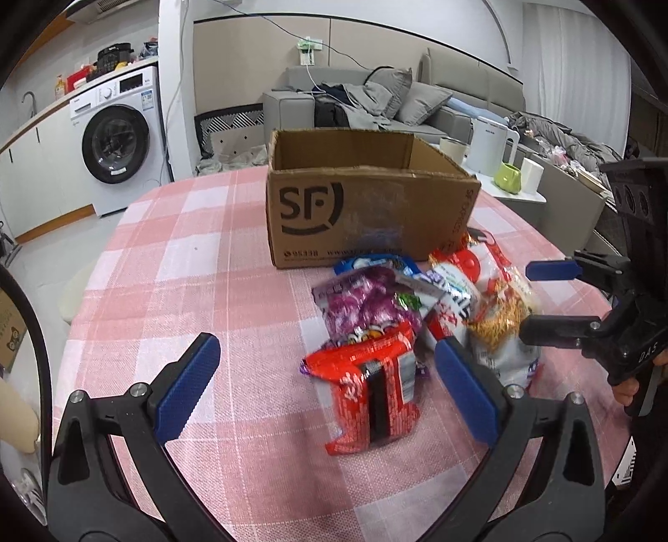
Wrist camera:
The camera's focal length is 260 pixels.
The distance from the camera to the spot at (x=339, y=40) is 58 in.
Looking through the camera, the spot at (x=443, y=357) is about 4 in away.
The camera is separated from the spot at (x=153, y=227) by 12 in.
The estimated depth of the spot at (x=409, y=431) from the camera is 5 in.
